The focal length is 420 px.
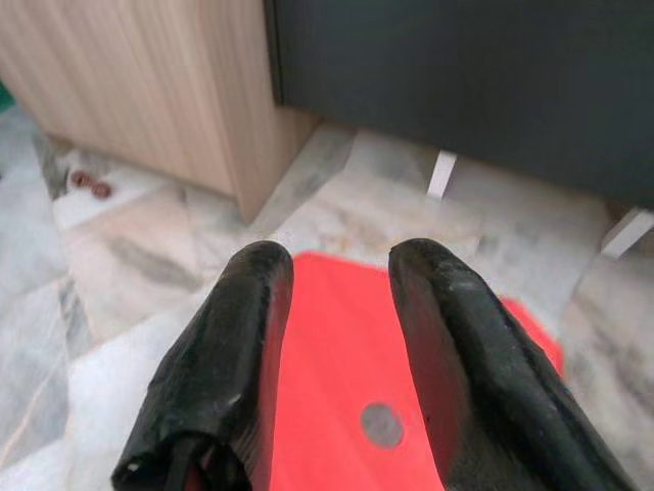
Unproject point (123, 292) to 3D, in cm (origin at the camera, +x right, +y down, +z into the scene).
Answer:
(-41.8, 10.5, 84.9)

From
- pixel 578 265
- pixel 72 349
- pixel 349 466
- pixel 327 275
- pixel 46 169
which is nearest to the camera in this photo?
pixel 349 466

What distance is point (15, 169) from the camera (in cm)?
104.3

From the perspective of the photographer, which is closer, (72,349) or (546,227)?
(72,349)

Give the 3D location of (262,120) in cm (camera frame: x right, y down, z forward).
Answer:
(-12.7, -24.3, 82.7)

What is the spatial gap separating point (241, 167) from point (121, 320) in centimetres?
38.7

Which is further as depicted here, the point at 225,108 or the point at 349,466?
the point at 225,108

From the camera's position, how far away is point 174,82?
67.1 centimetres

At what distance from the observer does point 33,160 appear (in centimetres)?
106.1

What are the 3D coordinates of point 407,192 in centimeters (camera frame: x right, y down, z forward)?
(20.1, -11.9, 100.8)

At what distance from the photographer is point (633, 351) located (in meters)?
0.793

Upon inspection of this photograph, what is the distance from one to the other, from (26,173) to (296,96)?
2.426 feet

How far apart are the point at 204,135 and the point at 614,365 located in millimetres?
885

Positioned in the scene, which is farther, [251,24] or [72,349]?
[72,349]

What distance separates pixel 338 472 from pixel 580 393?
67.7 centimetres

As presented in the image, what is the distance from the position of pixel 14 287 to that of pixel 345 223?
2.344ft

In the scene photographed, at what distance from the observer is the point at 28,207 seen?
0.972 meters

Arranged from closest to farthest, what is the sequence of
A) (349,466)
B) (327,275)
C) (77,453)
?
1. (349,466)
2. (327,275)
3. (77,453)

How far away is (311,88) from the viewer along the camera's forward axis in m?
0.791

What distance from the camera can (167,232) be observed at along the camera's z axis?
0.933 m

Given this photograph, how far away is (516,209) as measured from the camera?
977 millimetres

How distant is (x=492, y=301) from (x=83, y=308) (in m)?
0.929

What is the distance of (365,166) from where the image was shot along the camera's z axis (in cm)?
106.1
